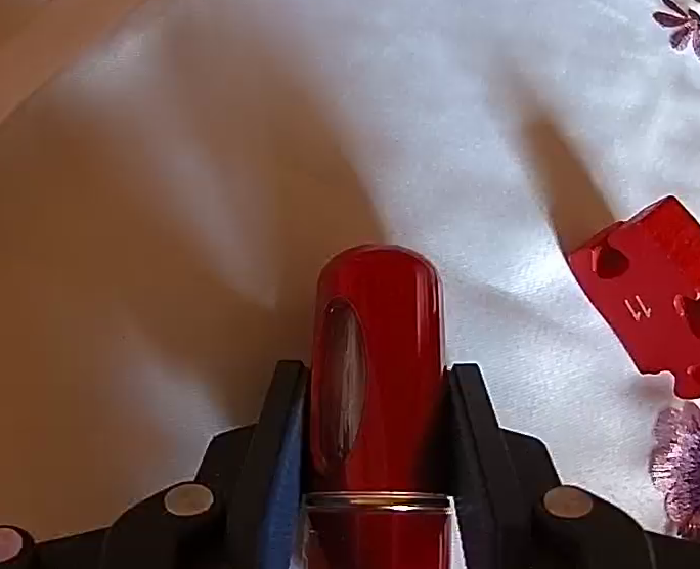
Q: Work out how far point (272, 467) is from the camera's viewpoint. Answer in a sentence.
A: The distance from the camera to point (272, 467) is 8.9 cm.
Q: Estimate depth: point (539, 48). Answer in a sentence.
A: Along the camera's viewing axis, point (539, 48) is 16.9 cm out.
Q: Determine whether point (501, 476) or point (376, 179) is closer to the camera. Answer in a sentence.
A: In the depth comparison of point (501, 476) and point (376, 179), the closer one is point (501, 476).
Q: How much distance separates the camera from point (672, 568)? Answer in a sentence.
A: The scene depth at point (672, 568) is 6.8 cm.
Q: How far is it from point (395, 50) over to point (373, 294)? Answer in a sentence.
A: The direct distance between point (395, 50) and point (373, 294) works out to 7.9 cm.
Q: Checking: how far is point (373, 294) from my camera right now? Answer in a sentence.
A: The distance between the lens and point (373, 294) is 11.0 cm.
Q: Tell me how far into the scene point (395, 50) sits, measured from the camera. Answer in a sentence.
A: Point (395, 50) sits 15.7 cm from the camera.
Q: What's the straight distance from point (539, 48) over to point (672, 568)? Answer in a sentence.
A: From point (539, 48) to point (672, 568) it is 14.7 cm.
